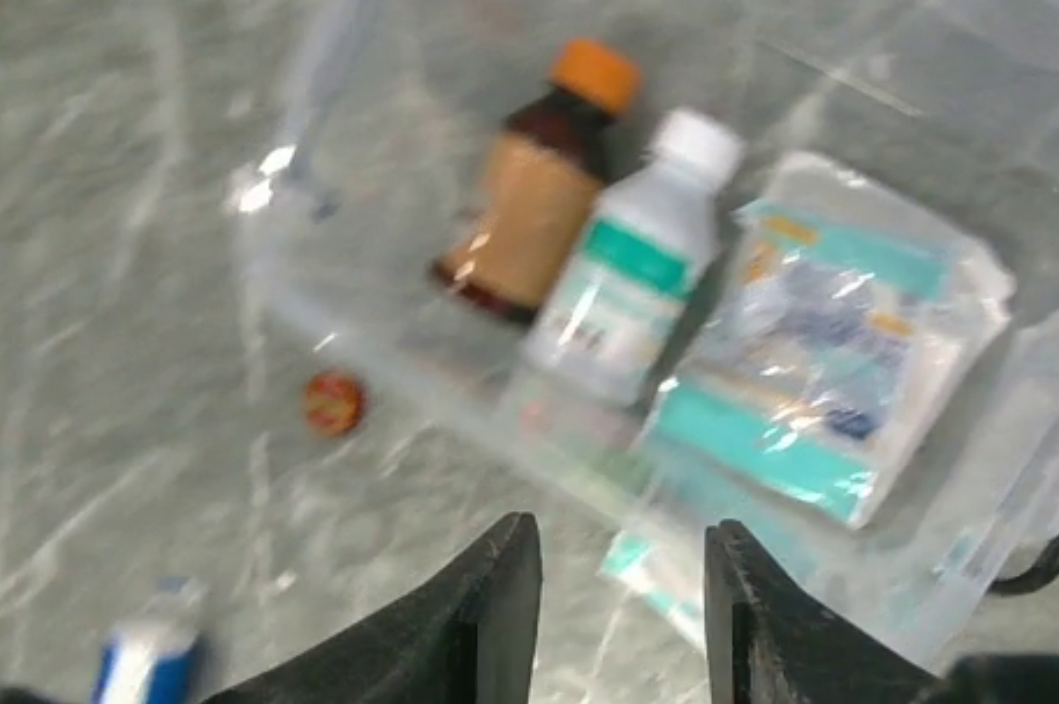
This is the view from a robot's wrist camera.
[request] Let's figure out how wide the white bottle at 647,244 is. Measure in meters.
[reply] 0.041 m
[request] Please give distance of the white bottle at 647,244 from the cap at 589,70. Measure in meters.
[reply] 0.065 m
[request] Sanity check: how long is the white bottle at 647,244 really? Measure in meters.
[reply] 0.099 m
